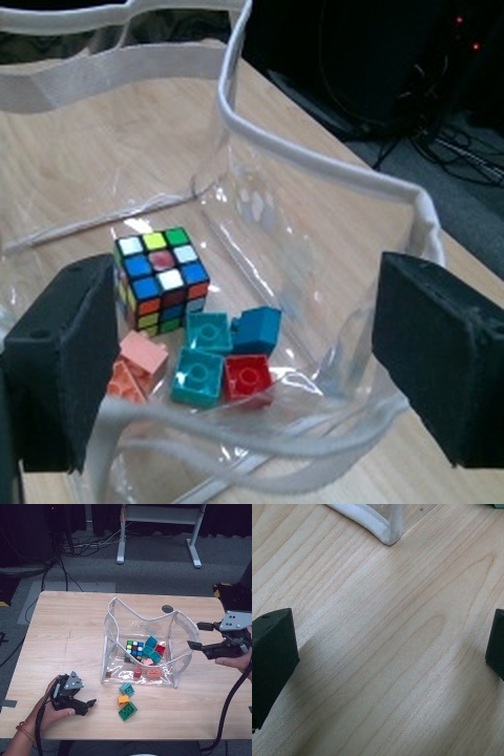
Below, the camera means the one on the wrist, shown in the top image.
Q: Out of pixel x=64, y=341 and pixel x=494, y=212, which is closer in?
A: Pixel x=64, y=341 is nearer the lens.
Q: Find which of pixel x=196, y=188 and the cube at pixel x=162, y=275 lies farther from the camera.
A: It's pixel x=196, y=188.
Q: Pixel x=498, y=146 and the cube at pixel x=162, y=275: distance in inches?
A: approx 81.5 inches
Q: Where along the depth axis is pixel x=240, y=272, counting from the camera in inches?
A: About 16.1 inches from the camera.
Q: Pixel x=191, y=146 and pixel x=425, y=91: which is further from the camera?
A: Pixel x=425, y=91.
Q: Less than 40 inches between the lens and pixel x=498, y=146? Answer yes or no.
A: No
Q: Straight-line distance, pixel x=191, y=146 to pixel x=240, y=272 in inches?
A: 7.0 inches or so.
